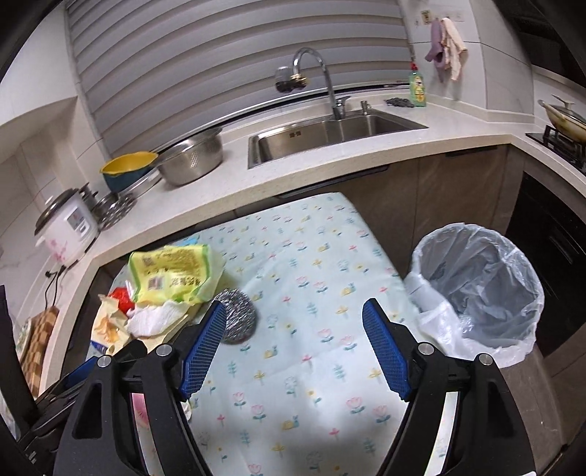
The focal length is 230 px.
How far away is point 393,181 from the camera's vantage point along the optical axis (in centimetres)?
55.6

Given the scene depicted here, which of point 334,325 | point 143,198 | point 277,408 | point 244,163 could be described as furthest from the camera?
point 143,198

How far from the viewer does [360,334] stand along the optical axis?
25.5 centimetres

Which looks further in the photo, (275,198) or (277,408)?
(275,198)

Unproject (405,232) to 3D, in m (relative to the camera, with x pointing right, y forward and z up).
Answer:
(0.368, 0.690, 0.046)

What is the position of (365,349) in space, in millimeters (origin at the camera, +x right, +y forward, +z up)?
(83, 238, -121)

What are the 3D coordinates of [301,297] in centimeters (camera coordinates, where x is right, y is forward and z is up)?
(1.0, 32.1, -7.3)

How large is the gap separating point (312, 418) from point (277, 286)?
0.204 meters

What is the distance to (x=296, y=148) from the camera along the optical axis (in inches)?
35.90

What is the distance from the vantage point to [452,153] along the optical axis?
0.519 meters

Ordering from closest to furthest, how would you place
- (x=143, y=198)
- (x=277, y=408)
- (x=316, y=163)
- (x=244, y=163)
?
1. (x=277, y=408)
2. (x=316, y=163)
3. (x=244, y=163)
4. (x=143, y=198)

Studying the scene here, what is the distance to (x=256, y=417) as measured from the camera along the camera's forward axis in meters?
0.205

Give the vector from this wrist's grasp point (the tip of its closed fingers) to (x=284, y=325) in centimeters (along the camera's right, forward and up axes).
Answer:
(-1.5, 16.5, -7.0)

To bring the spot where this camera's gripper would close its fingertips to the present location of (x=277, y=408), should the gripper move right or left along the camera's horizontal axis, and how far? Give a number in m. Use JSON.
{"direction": "left", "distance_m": 0.021}

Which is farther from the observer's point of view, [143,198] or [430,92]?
[430,92]

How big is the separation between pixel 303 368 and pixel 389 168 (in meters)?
0.506

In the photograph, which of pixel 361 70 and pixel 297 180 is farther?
pixel 361 70

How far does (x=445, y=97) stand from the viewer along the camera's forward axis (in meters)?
0.728

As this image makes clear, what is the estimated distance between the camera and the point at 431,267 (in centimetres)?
38.2

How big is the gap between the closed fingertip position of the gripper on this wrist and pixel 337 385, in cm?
15.3

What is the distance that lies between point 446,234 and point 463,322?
25.2 cm

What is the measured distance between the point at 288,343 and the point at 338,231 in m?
0.218

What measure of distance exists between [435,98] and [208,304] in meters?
1.279

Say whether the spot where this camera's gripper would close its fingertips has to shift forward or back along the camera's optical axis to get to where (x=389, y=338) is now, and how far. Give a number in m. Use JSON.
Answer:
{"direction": "back", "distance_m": 0.047}

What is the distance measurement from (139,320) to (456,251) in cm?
55.3

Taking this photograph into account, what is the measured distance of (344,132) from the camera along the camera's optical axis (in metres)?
0.869

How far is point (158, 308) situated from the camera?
0.298 metres
